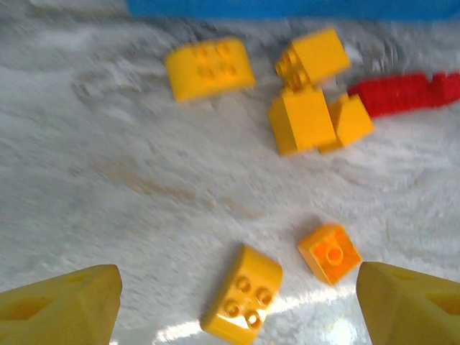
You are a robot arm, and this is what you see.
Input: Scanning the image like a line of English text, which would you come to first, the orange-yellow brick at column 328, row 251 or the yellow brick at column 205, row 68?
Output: the yellow brick
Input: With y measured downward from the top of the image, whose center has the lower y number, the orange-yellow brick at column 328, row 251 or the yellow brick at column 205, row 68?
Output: the yellow brick
